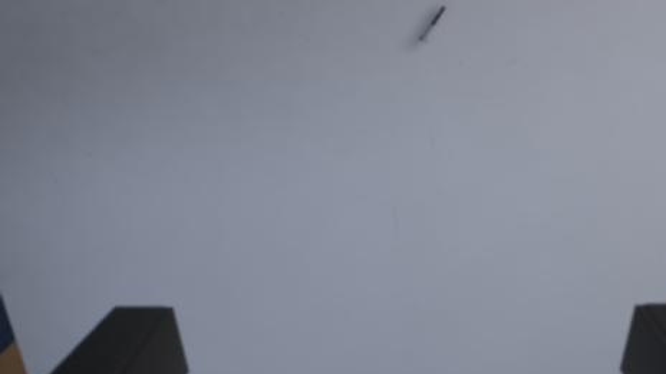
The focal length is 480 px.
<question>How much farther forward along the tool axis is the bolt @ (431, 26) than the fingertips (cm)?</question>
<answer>Around 24.8 cm.</answer>
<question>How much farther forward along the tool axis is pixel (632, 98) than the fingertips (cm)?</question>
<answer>Around 25.0 cm.</answer>
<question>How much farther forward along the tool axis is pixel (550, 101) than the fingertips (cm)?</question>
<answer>Around 25.2 cm.</answer>
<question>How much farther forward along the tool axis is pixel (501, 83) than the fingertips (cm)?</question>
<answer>Around 25.2 cm.</answer>
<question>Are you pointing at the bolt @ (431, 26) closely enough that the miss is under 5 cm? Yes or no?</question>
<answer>Yes.</answer>
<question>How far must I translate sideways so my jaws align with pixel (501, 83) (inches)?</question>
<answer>2.5 in to the right.</answer>
